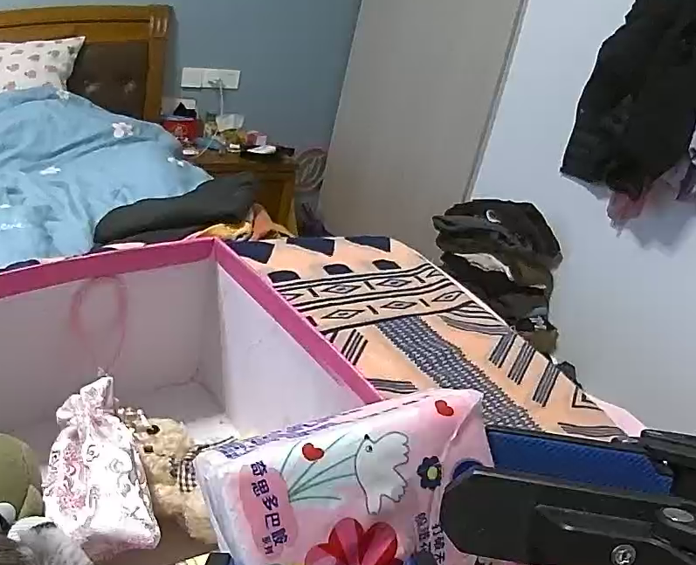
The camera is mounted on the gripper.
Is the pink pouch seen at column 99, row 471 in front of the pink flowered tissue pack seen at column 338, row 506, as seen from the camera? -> No.
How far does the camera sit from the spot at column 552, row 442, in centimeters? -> 13.4 cm.
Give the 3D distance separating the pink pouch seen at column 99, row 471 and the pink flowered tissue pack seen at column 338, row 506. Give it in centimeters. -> 14.3 cm.
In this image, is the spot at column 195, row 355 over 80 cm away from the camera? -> No.
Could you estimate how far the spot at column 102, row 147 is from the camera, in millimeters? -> 1369 mm.
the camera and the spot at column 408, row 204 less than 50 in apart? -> No.
